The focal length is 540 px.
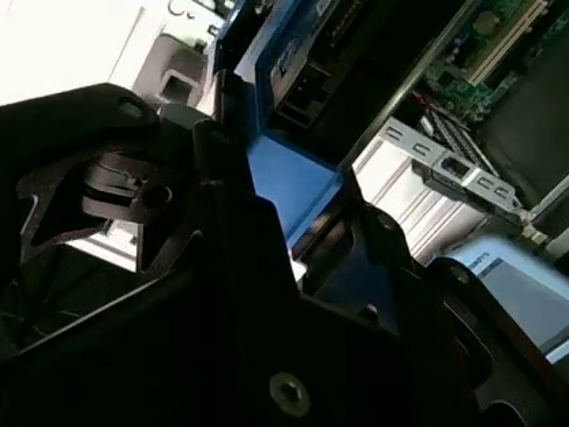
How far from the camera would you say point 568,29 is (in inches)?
18.29

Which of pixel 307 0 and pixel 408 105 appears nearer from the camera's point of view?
pixel 307 0

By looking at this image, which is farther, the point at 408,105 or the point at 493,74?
the point at 493,74

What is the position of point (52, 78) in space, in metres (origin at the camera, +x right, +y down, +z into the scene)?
(-0.217, -0.126, 0.479)

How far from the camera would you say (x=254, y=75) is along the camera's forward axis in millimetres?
150

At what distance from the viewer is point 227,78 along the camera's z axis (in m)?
0.147

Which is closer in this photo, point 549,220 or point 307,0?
point 307,0

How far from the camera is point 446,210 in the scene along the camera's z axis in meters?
0.598

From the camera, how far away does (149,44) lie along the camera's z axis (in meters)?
0.467

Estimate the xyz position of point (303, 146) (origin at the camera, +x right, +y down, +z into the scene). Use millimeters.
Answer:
(5, -17, 133)

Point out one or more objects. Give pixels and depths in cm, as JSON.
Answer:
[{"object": "disk", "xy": [298, 184], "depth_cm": 13.3}]

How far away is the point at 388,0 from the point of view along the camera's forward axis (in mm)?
117

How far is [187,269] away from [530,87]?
46.5 cm

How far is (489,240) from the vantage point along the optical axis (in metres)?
0.583

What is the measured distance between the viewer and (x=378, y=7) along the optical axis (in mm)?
118

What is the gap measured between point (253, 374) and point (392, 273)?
46mm

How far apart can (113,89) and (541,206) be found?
0.353 meters
